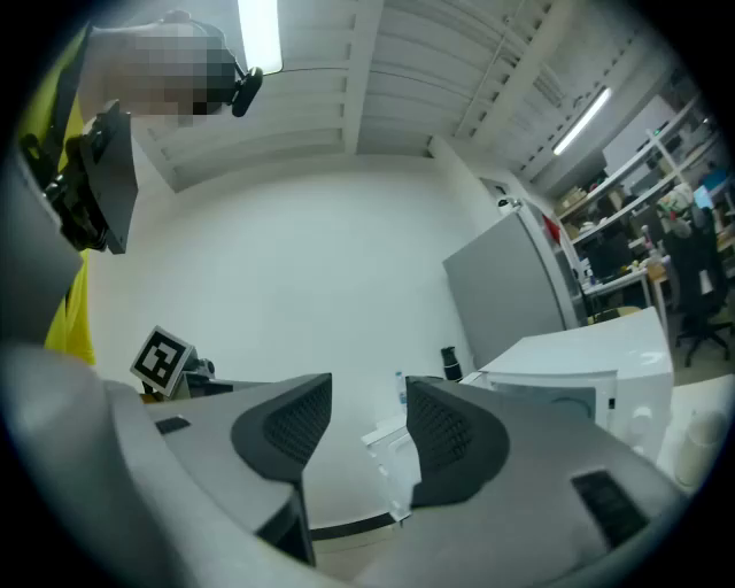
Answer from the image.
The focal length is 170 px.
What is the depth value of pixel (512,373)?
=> 31.9 centimetres
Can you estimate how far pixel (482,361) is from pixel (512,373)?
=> 56.2 centimetres
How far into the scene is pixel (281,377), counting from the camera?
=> 75.0 centimetres
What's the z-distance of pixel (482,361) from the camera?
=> 78.6 centimetres
